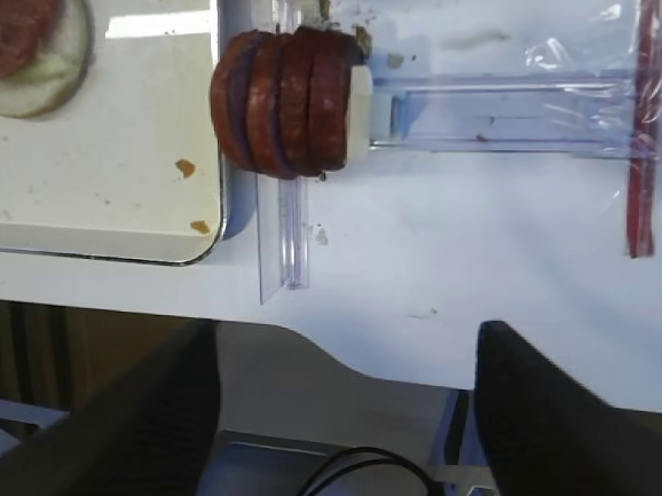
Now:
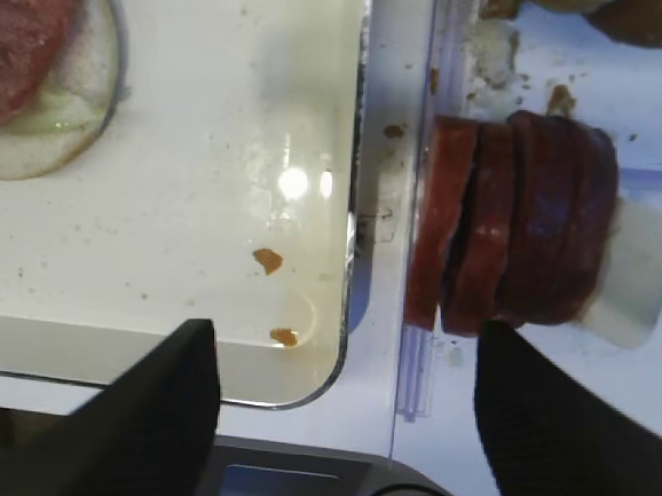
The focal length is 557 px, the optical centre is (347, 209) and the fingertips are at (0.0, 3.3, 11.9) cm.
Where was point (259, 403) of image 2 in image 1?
[171, 261]
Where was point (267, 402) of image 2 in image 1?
[177, 260]
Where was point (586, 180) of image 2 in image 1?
[321, 52]
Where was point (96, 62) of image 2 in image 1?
[70, 35]
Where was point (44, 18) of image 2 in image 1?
[36, 8]
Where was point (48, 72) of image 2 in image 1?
[38, 39]
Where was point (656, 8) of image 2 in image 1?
out of view
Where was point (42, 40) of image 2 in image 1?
[35, 21]
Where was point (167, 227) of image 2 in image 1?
[121, 150]
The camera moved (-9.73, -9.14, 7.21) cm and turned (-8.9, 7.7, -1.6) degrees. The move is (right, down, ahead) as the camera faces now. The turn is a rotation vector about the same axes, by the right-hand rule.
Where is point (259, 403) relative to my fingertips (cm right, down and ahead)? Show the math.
Same point in image 1: (171, 261)
Lens distortion: small
Corrected for the turn = (171, 261) rotated by (8.9, -7.7, 1.6) degrees = (85, 168)
Disparity in y = 168 - 403 = -235 px
Pixels from centre = 168 - 209 = -41 px
Depth = (focal length * move down - pixels from centre * move ahead) / disparity = (557 * (-9.14) - (-41) * 7.21) / (-235) = (-5090.98 - (-295.61)) / (-235) = -4795.37 / (-235) = 20.4 cm
Right of the camera = (x - centre x) * depth / focal length = (259 - 347) * 20.4 / 557 = -3.2 cm
Down from the camera = (y - centre y) * depth / focal length = (403 - 209) * 20.4 / 557 = 7.1 cm
From the fingertips = (right, down, depth) - fingertips = (-3.2, 7.1, 20.4) - (0.0, 3.3, 11.9) = (-3.2, 3.8, 8.5) cm
Between the fingers? no
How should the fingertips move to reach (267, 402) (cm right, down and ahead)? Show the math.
Same point in image 1: (177, 260)
Lens distortion: small
Corrected for the turn = (177, 260) rotated by (8.9, -7.7, 1.6) degrees = (91, 167)
Disparity in y = 167 - 402 = -235 px
Pixels from centre = 167 - 209 = -42 px
Depth = (focal length * move down - pixels from centre * move ahead) / disparity = (557 * (-9.14) - (-42) * 7.21) / (-235) = (-5090.98 - (-302.82)) / (-235) = -4788.16 / (-235) = 20.4 cm
Right of the camera = (x - centre x) * depth / focal length = (267 - 347) * 20.4 / 557 = -2.9 cm
Down from the camera = (y - centre y) * depth / focal length = (402 - 209) * 20.4 / 557 = 7.1 cm
From the fingertips = (right, down, depth) - fingertips = (-2.9, 7.1, 20.4) - (0.0, 3.3, 11.9) = (-2.9, 3.8, 8.5) cm
Between the fingers? no
